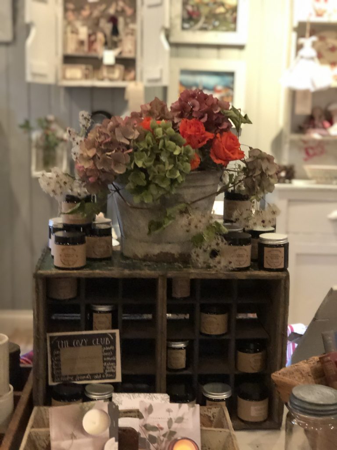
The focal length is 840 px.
Could you tell me how far apart the candle jar lid seen at 253,392 and the glass jar with metal lid seen at 273,252 really are (m)? Answer in a sentence.
In the real scene, the candle jar lid seen at 253,392 and the glass jar with metal lid seen at 273,252 are separated by 0.28 m, point to point.
How much distance separates the camera from the vintage wooden crate seen at 164,323 (m)? Answer in a sentence.
Relative to the camera, the vintage wooden crate seen at 164,323 sits at a depth of 1.58 m.
does the camera sit more than 0.6 m from the amber glass candle jar seen at 69,250
(Y/N)
Y
Distance between the amber glass candle jar seen at 69,250 and the flower arrangement seen at 169,161 please
Report lengths in m. Answer in a sentence.
The amber glass candle jar seen at 69,250 and the flower arrangement seen at 169,161 are 0.25 m apart.
distance camera the candle jar lid seen at 253,392
Report lengths in m. Answer in a sentence.
The distance from the camera to the candle jar lid seen at 253,392 is 1.64 m.
What distance separates the flower arrangement seen at 169,161 from the camera (m)? Answer in a sentence.
From where the picture was taken, the flower arrangement seen at 169,161 is about 1.51 m away.
